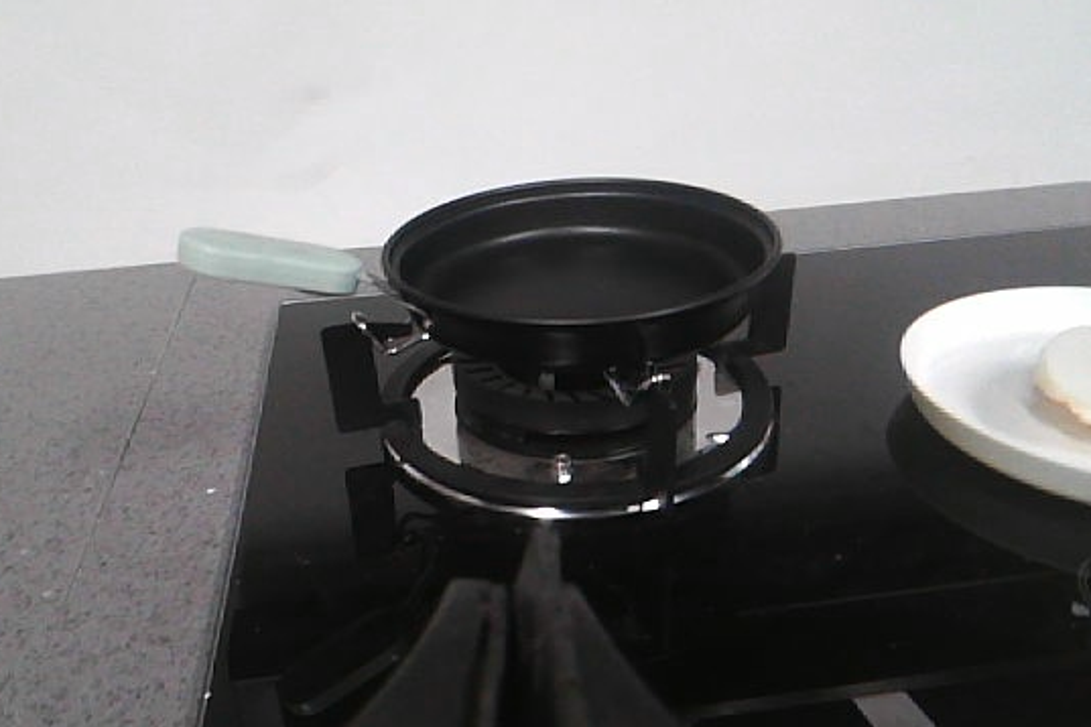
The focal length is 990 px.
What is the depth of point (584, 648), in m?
0.10
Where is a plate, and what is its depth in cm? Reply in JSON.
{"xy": [972, 350], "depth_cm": 48.3}
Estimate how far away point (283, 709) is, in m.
0.31
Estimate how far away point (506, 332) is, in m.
0.36
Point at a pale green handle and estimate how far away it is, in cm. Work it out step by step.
Pixel: (234, 256)
Endpoints: (180, 247), (358, 276)
Apparent size = √((358 − 180)² + (276 − 247)²) = 180 px
True size ≈ 6.2 cm
Depth = focal length × true size / apparent size = 990 × 6.2 / 180 = 34.1 cm
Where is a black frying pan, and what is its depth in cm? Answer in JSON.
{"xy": [559, 273], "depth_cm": 47.2}
